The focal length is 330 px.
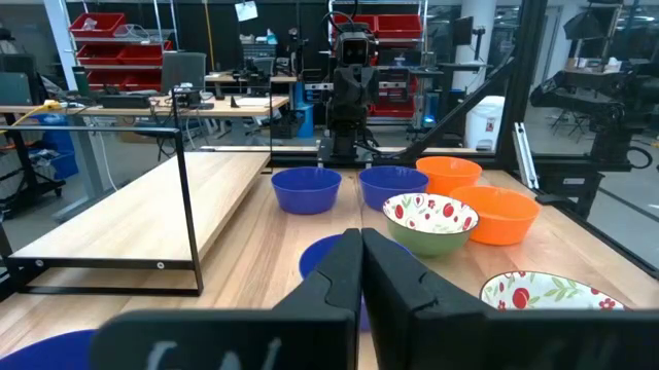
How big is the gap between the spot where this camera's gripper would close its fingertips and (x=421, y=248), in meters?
0.310

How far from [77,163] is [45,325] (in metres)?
3.187

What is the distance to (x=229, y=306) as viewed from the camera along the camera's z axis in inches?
13.63

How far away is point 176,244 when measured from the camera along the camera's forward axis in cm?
37.6

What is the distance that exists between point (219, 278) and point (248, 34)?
404.8 cm

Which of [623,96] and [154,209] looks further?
[623,96]

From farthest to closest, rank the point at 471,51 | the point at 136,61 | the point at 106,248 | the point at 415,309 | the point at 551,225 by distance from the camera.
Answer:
the point at 471,51 → the point at 136,61 → the point at 551,225 → the point at 106,248 → the point at 415,309

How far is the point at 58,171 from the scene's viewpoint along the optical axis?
298.9 cm

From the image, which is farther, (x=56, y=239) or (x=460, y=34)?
(x=460, y=34)

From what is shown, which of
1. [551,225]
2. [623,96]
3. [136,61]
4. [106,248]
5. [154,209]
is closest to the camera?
[106,248]

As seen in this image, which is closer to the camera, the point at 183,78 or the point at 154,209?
the point at 154,209

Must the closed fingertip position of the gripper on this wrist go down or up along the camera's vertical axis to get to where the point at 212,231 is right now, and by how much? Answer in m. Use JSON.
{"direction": "down", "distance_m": 0.032}

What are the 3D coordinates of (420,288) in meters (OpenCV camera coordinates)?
(0.018, 0.020, 0.066)

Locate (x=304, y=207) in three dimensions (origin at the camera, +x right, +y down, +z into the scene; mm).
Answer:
(-45, 28, 534)

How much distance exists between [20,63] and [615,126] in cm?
297.2

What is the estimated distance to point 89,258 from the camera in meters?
0.349

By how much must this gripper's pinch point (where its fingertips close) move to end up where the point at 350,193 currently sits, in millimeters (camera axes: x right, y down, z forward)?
(24, -11, 519)

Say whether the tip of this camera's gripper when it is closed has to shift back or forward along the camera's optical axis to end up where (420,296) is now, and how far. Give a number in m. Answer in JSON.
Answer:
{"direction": "back", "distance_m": 0.047}

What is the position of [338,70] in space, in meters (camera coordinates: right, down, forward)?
(0.010, -0.199, 0.557)

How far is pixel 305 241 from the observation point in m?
0.468

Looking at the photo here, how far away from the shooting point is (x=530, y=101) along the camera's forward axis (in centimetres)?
80.2

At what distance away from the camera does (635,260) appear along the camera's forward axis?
1.379 ft

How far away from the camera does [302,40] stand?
3.775 metres

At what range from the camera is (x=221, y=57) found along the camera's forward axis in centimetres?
392.6

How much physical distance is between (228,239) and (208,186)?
11.5cm

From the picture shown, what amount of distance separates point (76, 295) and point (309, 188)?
0.372 meters

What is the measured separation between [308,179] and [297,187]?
26 millimetres
